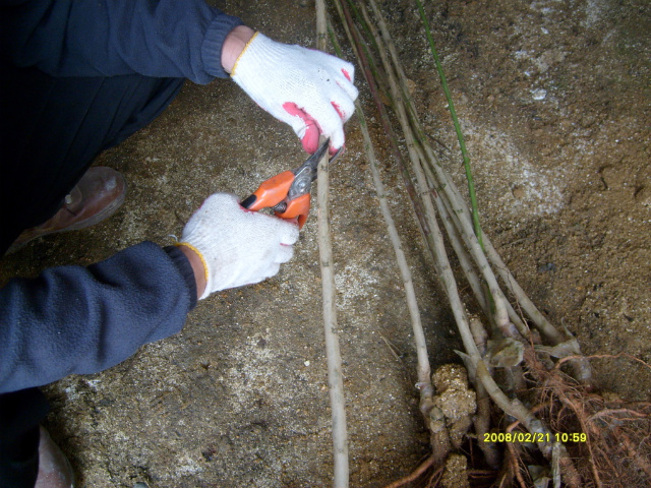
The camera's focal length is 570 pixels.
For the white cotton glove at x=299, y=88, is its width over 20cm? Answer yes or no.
No.
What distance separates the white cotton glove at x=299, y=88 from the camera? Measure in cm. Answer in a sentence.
The white cotton glove at x=299, y=88 lies at roughly 72.0cm from the camera.
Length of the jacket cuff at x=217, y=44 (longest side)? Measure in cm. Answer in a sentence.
Tip to tip, the jacket cuff at x=217, y=44 measures about 7.6cm.
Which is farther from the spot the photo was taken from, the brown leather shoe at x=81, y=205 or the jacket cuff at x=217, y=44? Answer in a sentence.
Comparing the brown leather shoe at x=81, y=205 with the jacket cuff at x=217, y=44, the object at greater depth is the brown leather shoe.
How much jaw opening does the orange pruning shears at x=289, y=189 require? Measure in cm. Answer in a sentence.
Measured across, the orange pruning shears at x=289, y=189 comes to 6.2cm.
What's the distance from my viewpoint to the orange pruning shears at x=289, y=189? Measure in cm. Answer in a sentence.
In this image, the depth of the orange pruning shears at x=289, y=189 is roughly 69.9cm.
